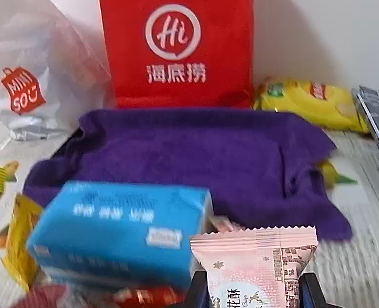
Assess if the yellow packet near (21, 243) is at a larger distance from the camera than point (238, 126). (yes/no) No
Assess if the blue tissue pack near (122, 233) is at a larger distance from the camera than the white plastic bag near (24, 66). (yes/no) No
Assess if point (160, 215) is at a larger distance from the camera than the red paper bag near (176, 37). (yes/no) No
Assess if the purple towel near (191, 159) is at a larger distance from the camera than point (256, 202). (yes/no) Yes
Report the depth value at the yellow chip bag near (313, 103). ~44.3 cm
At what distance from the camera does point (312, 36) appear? ~48.8 cm
